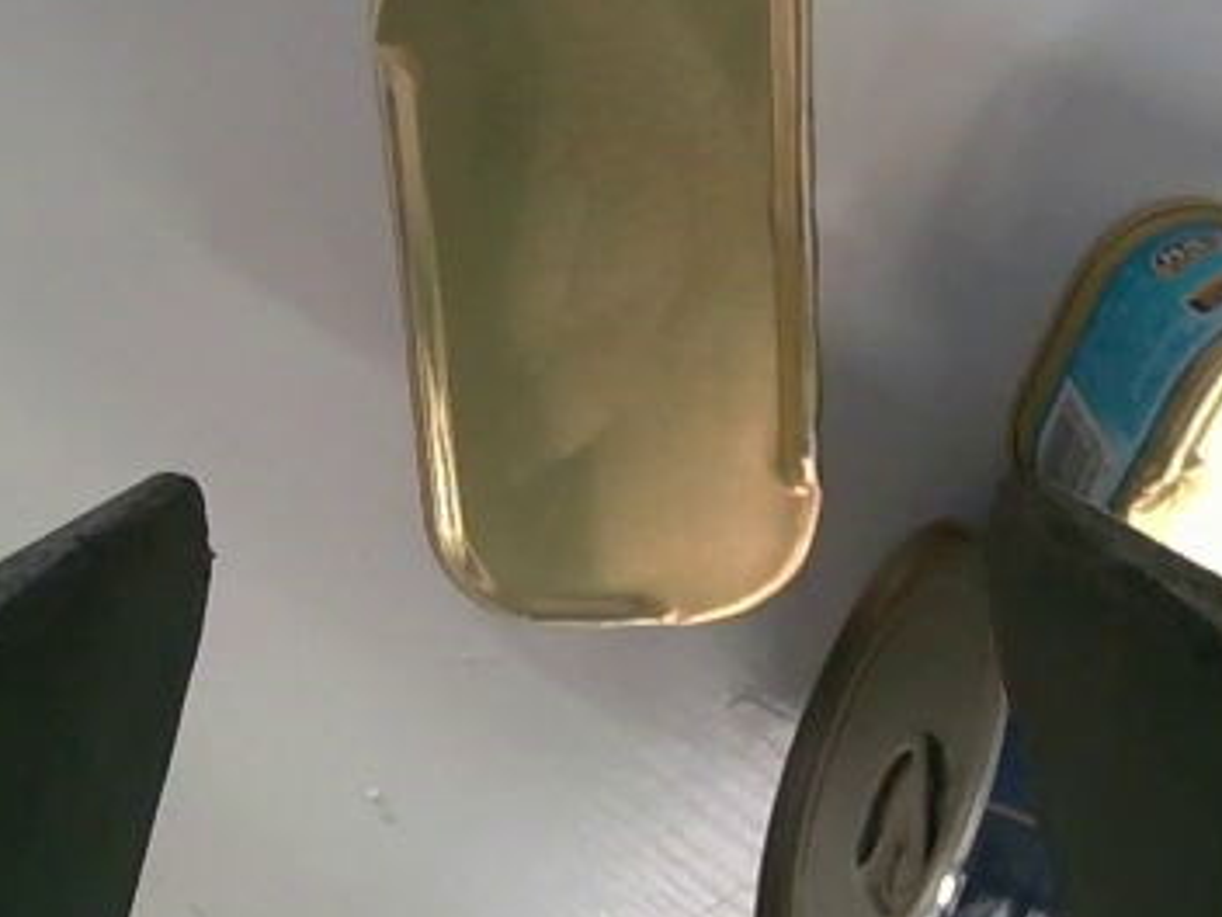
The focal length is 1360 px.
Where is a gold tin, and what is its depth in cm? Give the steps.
Position in the image: (588, 8)
Opposite edges: (401, 239), (814, 229)
Size in pixels = √((814 - 401)² + (239 - 229)²) = 413 px
Actual size ≈ 4.9 cm
Depth = focal length · actual size / size in pixels = 1360 · 4.9 / 413 = 16.1 cm
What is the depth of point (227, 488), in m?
0.233
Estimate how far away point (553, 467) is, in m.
0.169
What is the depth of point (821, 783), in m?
0.219
